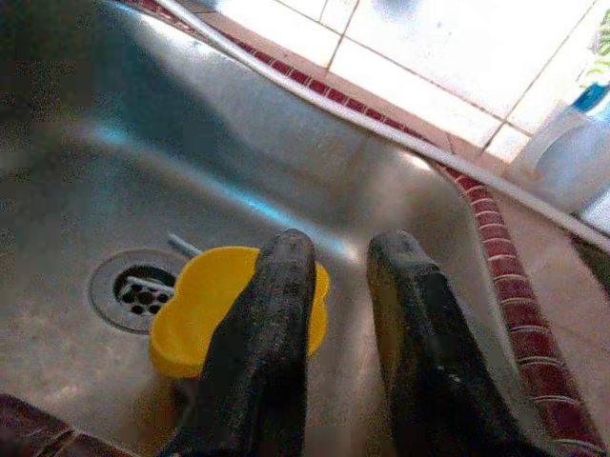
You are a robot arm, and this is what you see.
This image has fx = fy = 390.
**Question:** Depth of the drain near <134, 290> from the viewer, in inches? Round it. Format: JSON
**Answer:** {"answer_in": 12}

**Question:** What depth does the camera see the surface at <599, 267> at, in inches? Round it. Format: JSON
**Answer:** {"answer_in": 13}

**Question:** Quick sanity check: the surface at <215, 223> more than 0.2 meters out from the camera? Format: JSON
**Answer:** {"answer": true}

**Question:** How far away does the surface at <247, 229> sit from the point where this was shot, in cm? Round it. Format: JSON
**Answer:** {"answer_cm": 38}

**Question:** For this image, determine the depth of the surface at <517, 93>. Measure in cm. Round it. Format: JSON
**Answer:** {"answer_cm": 39}

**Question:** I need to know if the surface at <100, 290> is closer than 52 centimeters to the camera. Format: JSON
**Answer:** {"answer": true}

